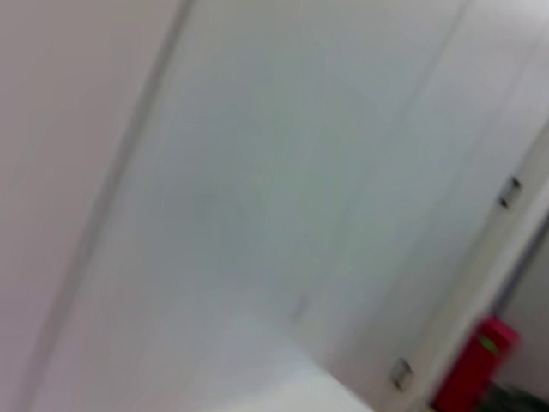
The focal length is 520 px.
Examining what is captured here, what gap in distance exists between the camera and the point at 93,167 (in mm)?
326

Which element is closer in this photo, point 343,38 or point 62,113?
point 62,113

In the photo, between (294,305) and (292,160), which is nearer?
(292,160)

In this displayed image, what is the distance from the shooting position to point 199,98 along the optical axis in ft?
1.167

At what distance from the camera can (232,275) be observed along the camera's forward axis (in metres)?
0.502

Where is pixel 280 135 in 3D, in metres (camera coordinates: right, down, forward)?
(0.009, -0.061, 0.438)

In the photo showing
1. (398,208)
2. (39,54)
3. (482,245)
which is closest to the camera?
(39,54)

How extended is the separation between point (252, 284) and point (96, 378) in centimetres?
17.3

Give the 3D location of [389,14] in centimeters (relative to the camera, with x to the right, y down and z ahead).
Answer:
(10.3, -16.6, 45.1)

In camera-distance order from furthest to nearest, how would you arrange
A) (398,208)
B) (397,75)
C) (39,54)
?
(398,208) → (397,75) → (39,54)

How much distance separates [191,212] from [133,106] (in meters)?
0.114

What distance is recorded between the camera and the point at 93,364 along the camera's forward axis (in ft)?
1.392

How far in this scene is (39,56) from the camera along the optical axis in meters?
0.267

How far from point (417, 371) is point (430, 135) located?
70.3 centimetres

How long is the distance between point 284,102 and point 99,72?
0.164m

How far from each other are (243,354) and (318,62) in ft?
1.157

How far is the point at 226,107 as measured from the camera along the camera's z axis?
0.378m

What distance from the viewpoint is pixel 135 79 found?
0.313m

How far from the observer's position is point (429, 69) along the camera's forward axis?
0.555m

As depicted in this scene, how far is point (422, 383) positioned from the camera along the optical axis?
1.167 meters

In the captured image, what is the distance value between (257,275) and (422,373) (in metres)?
0.780

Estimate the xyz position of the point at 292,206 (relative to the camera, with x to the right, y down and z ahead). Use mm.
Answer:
(24, -2, 513)

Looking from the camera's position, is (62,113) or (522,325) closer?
(62,113)
